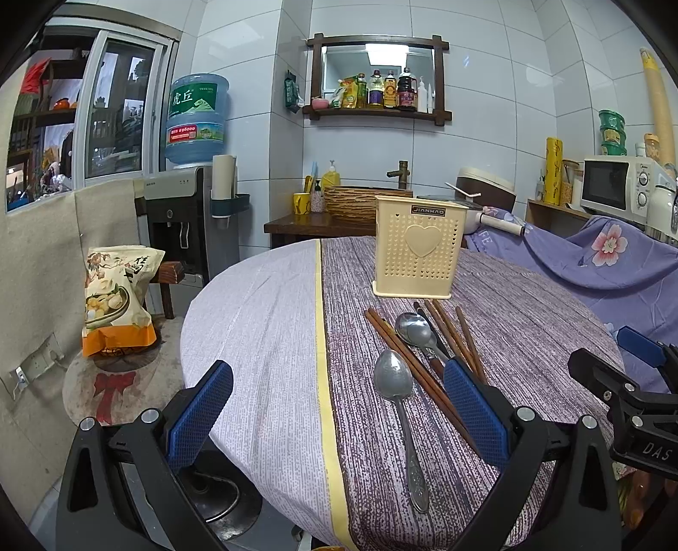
> Depth comparison between the spot at pixel (334, 358) and the spot at pixel (268, 277): which is farther?
(1) the spot at pixel (334, 358)
(2) the spot at pixel (268, 277)
2
> 41 centimetres: is the spot at pixel (275, 230) farther than that from the camera?
(1) Yes
(2) No
1
> What is the direct line distance between the spot at pixel (392, 212) and the spot at pixel (268, 277)?
(1) 37.2 centimetres
(2) 25.1 centimetres
(3) 55.1 centimetres
(4) 17.0 centimetres
2
> Please estimate how far the spot at pixel (334, 358) lies from the spot at pixel (264, 185).
(1) 94.7 centimetres
(2) 163.6 centimetres
1
> Tell me the distance from the viewpoint to the spot at pixel (222, 448).
(1) 8.7 centimetres
(2) 15.7 centimetres
(3) 51.2 centimetres
(4) 28.3 centimetres
2
> Which has more distance from the camera: the spot at pixel (264, 185) or the spot at pixel (392, 212)?
(1) the spot at pixel (392, 212)
(2) the spot at pixel (264, 185)
2
> What's the distance to the spot at pixel (354, 139) from the camera position?
(1) 61.3 centimetres
(2) 125.9 centimetres
2
> How much distance lies between the spot at pixel (222, 448) and the spot at pixel (275, 230), point to point?
(1) 441.6 centimetres
(2) 203.4 centimetres
(3) 958.8 centimetres
(4) 93.7 centimetres
4
